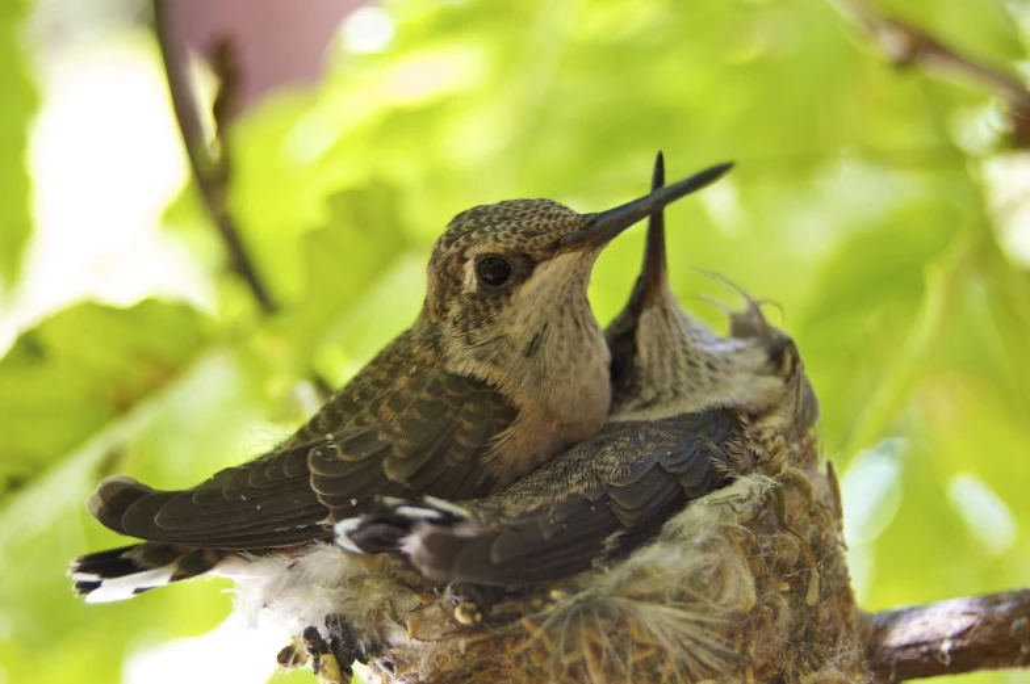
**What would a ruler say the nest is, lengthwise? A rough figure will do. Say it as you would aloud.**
forty-six millimetres

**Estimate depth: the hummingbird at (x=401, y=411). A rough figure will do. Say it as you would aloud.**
one hundred forty-eight millimetres

